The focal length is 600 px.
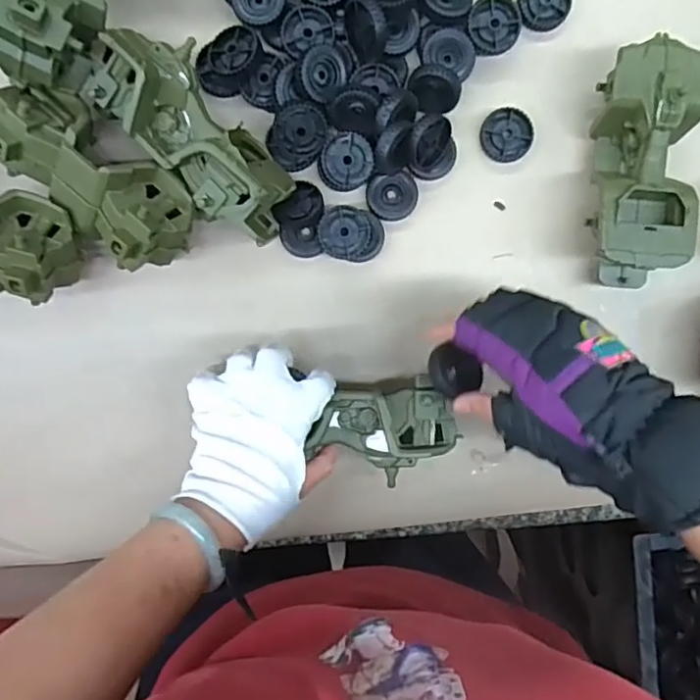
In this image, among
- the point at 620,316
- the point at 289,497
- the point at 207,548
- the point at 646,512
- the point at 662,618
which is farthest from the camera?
the point at 662,618

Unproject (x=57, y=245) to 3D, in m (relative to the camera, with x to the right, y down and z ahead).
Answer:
(-0.223, -0.080, 0.459)

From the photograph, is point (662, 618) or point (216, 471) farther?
point (662, 618)

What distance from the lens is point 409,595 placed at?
0.404 m

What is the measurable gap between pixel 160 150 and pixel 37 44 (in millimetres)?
102

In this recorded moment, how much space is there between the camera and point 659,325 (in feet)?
1.795

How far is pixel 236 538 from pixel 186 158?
28.2cm

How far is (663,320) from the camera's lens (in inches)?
21.51

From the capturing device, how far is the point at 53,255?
459mm

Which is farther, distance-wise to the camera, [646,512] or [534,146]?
[534,146]

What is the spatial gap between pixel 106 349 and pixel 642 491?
450 mm

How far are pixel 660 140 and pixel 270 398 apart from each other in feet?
1.188

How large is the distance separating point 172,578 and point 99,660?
0.058 meters

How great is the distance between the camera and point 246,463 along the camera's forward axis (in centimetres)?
42.7

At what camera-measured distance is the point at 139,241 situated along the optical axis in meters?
0.454

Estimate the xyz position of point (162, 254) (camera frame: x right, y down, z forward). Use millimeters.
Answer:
(-151, -77, 484)

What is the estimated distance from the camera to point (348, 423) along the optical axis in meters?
0.493

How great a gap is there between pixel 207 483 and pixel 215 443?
0.095 feet

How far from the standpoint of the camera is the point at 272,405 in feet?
1.432

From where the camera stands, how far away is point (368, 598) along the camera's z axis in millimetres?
401

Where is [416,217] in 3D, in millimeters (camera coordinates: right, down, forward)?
(58, -117, 529)

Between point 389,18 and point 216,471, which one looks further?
point 389,18

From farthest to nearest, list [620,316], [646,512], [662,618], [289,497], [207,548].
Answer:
1. [662,618]
2. [620,316]
3. [289,497]
4. [207,548]
5. [646,512]
